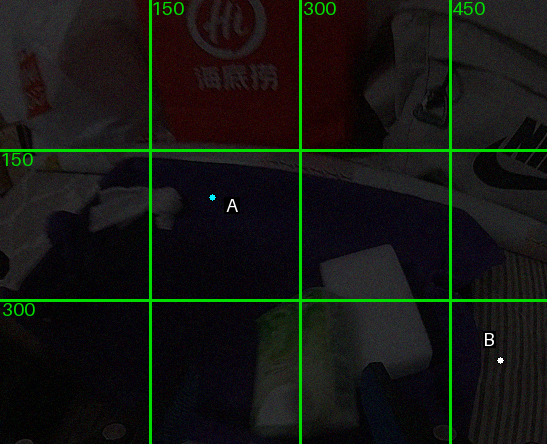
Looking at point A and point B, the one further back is point A.
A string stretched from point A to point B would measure 27.5 cm.
